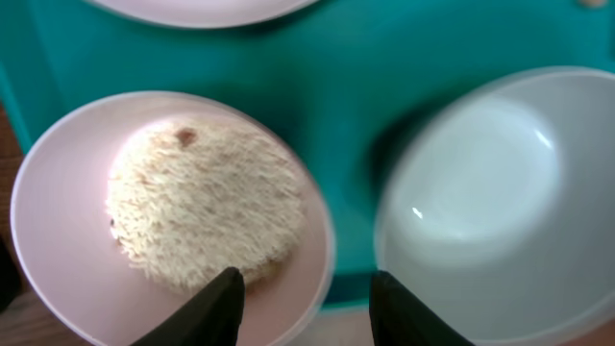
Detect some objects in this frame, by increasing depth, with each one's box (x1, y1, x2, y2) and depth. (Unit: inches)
1. pink bowl: [11, 91, 334, 346], 5.2 in
2. teal tray: [0, 0, 615, 307], 5.9 in
3. white bowl: [376, 67, 615, 345], 6.8 in

